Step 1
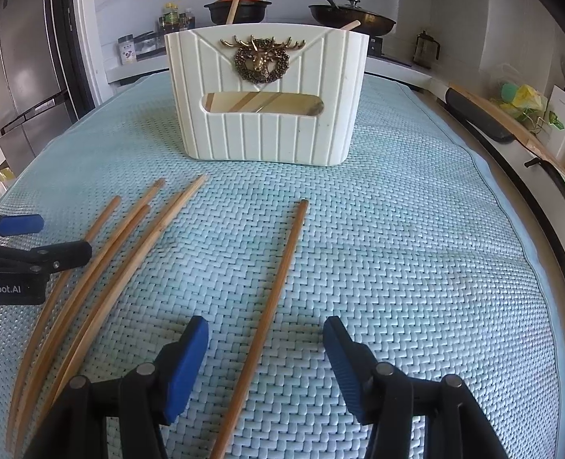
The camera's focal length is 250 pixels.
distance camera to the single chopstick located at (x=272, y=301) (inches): 4.9
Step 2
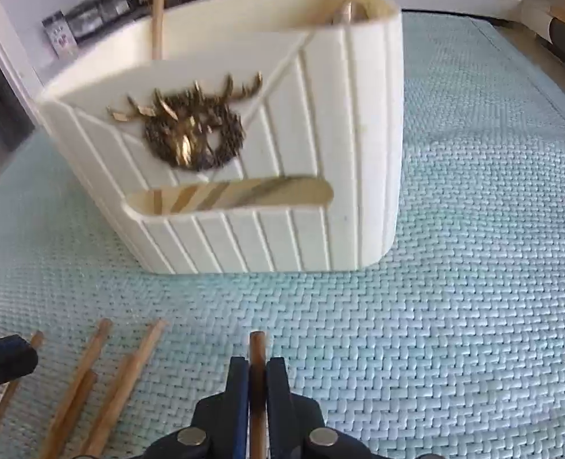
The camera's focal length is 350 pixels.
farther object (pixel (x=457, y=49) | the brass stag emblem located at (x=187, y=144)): pixel (x=457, y=49)
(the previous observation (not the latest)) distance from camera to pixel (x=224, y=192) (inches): 7.4
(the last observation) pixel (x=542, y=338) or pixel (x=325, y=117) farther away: pixel (x=542, y=338)
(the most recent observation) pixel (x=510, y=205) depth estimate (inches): 7.8
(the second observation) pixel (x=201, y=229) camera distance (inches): 6.1
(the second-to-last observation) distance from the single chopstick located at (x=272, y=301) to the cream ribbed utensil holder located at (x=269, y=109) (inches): 5.7
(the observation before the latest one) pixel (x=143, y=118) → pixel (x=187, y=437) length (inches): 15.5
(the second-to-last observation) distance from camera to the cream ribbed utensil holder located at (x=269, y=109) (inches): 7.1
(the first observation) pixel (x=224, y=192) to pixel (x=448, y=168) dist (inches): 10.6
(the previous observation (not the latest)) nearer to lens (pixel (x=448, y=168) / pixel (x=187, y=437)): pixel (x=187, y=437)
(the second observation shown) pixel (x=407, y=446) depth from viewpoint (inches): 4.7
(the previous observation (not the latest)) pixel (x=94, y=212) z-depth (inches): 6.8
